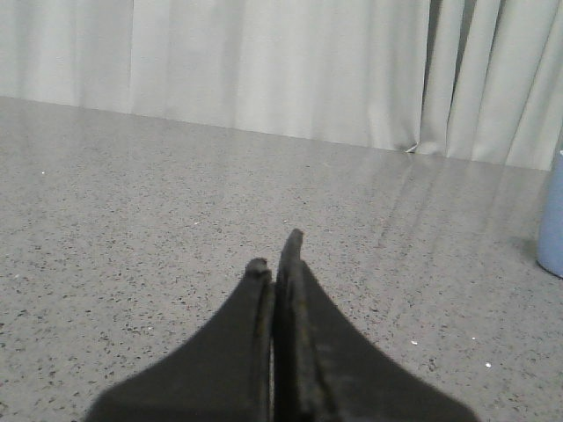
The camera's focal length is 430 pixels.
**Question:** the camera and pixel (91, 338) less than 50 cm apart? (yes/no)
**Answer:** Yes.

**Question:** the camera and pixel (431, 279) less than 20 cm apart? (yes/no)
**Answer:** No.

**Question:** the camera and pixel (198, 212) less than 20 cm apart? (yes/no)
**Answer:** No.

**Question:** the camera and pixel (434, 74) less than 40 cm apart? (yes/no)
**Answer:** No.

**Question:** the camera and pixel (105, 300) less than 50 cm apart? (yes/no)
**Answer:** Yes.

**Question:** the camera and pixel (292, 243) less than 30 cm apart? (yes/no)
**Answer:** Yes.

